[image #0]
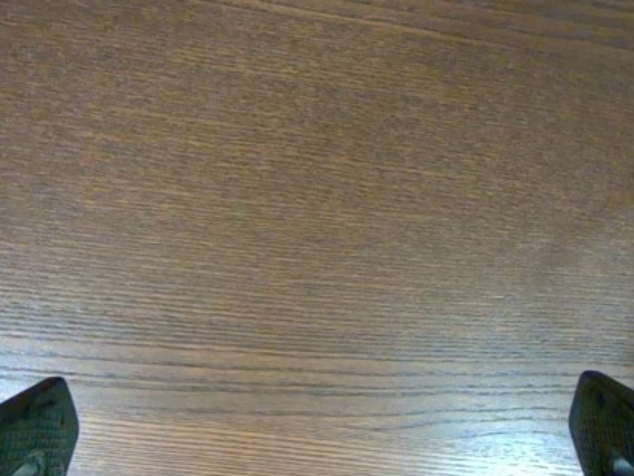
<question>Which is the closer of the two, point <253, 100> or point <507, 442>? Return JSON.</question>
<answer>{"value": "point <253, 100>"}</answer>
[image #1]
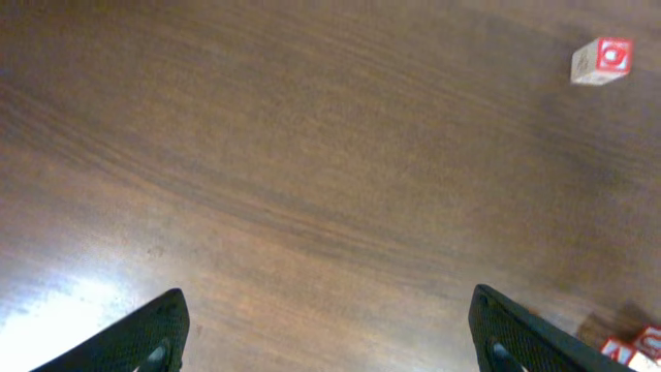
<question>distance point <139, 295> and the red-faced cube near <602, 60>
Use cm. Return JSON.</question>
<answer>{"value_cm": 47.1}</answer>
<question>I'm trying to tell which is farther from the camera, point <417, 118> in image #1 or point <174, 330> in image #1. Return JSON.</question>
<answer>{"value": "point <417, 118> in image #1"}</answer>
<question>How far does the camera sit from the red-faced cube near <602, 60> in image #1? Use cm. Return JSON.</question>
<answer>{"value_cm": 29.3}</answer>
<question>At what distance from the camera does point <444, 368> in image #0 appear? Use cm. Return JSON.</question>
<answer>{"value_cm": 22.1}</answer>
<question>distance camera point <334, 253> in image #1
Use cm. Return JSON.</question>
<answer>{"value_cm": 31.6}</answer>
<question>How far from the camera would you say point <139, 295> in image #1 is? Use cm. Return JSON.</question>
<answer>{"value_cm": 31.3}</answer>
